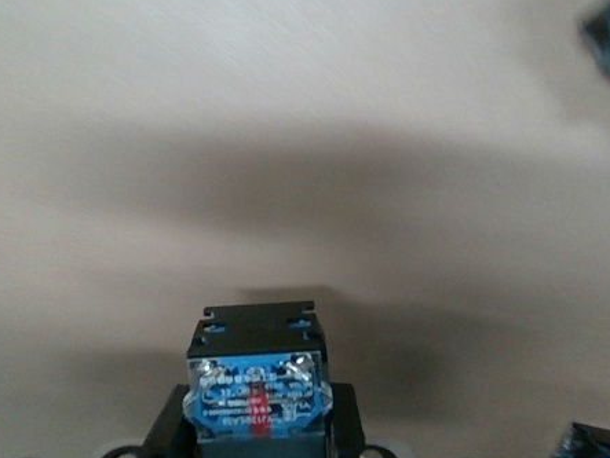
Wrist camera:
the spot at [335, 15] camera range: 0.162 metres
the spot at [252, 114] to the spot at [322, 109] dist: 0.023 metres
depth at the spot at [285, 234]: 0.182 metres
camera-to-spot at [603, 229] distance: 0.184 metres
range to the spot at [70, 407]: 0.198 metres
